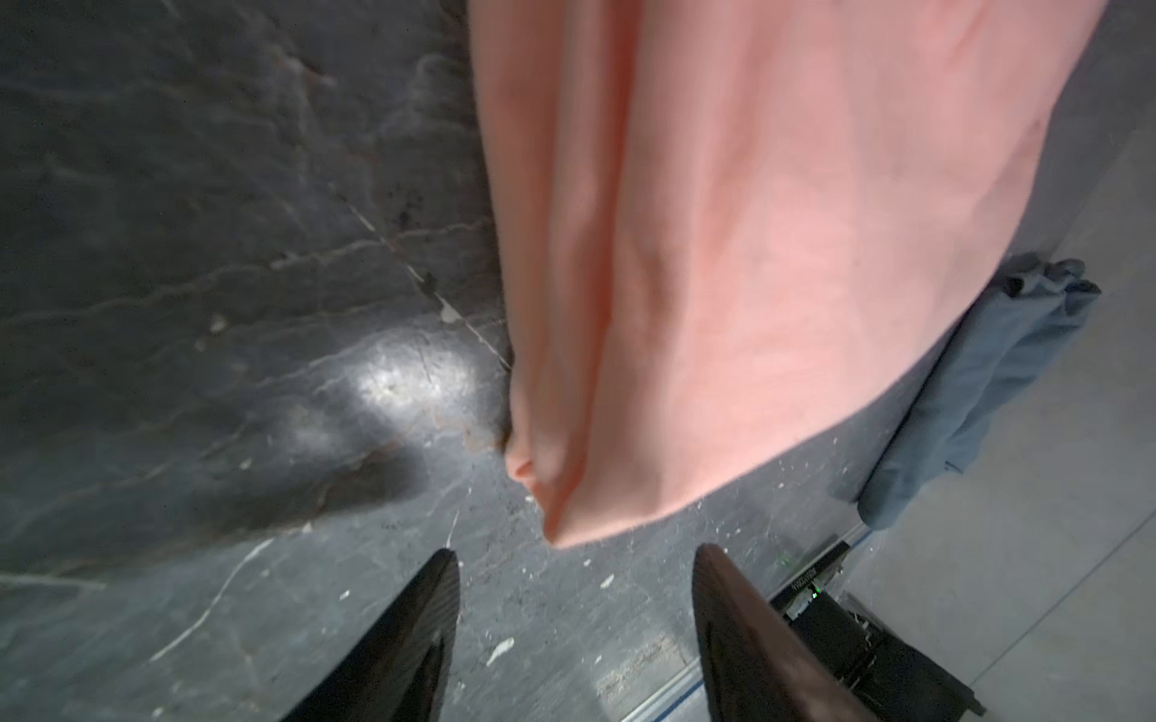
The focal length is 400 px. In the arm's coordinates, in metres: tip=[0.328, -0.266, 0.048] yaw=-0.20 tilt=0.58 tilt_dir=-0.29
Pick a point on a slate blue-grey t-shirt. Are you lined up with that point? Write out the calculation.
Slate blue-grey t-shirt: at (988, 375)
Going straight down, the gripper lands at: (517, 489)
Offset right in the picture ≈ 0.428 m
Offset up in the picture ≈ -0.102 m, ignoring height (the point only appears above the landing spot because of the viewpoint)
Picture right, in the arm's axes = (cos(yaw), sin(yaw)) = (cos(-0.20), sin(-0.20)) = (0.980, -0.199)
Picture up, in the arm's axes = (-sin(yaw), cos(yaw)) = (0.199, 0.980)
Move = offset right · picture right + offset up · picture up = 0.428 · (0.980, -0.199) + (-0.102) · (0.199, 0.980) = (0.399, -0.185) m
New position = tip + move = (0.328, -0.266) + (0.399, -0.185) = (0.727, -0.451) m
Length of the move = √(0.399² + (-0.185)²) = 0.440 m
Lined up (within 0.02 m)? 0.440 ≥ 0.02, so no
